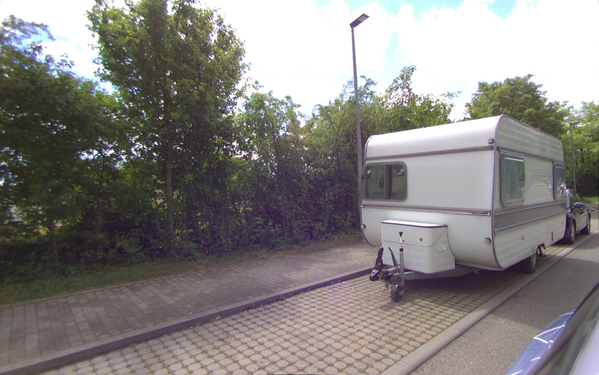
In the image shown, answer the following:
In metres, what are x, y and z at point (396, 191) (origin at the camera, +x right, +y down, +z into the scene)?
(1.68, 0.12, 5.14)

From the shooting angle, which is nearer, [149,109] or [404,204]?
[404,204]

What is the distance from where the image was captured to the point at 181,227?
7092mm

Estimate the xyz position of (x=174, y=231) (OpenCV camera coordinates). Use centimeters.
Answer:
(-259, 98, 662)

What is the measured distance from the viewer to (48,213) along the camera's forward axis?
496cm

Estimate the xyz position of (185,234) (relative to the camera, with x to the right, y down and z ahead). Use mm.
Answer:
(-2281, 997, 6409)

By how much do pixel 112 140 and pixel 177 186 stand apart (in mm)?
1618

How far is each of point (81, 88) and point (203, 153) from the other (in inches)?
98.2

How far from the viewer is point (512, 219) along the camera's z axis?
4331mm

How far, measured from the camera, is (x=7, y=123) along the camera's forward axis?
5.05m

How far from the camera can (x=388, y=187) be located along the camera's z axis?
207 inches

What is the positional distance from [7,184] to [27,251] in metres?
1.34

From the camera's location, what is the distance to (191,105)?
556 cm

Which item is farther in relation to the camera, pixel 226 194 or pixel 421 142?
pixel 226 194

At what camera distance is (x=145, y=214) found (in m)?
6.15

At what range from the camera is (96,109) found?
5.32m

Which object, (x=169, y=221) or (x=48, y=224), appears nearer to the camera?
(x=48, y=224)

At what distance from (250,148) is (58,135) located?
11.8 ft

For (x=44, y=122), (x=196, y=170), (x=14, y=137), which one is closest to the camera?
(x=14, y=137)

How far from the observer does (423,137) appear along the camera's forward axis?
15.9 feet

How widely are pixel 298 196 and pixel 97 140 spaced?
477 cm

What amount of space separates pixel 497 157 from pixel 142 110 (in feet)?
23.1

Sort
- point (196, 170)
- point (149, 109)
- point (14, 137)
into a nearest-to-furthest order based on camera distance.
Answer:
point (14, 137)
point (149, 109)
point (196, 170)
